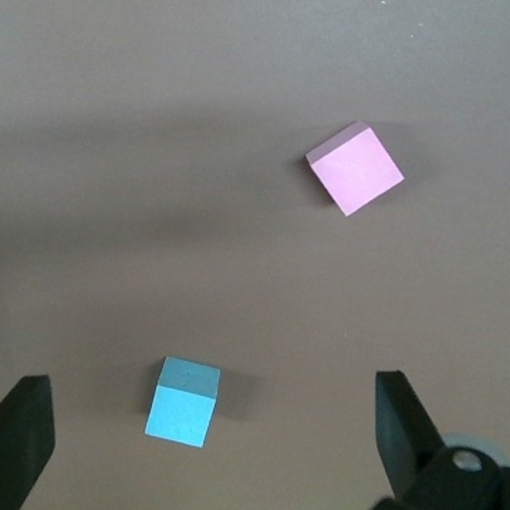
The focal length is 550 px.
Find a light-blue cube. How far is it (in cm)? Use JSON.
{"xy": [182, 399], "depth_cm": 55.2}
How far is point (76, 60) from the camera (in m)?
0.54
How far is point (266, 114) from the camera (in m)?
0.55
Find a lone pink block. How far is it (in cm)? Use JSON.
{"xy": [355, 168], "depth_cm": 49.5}
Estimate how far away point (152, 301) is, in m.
0.59
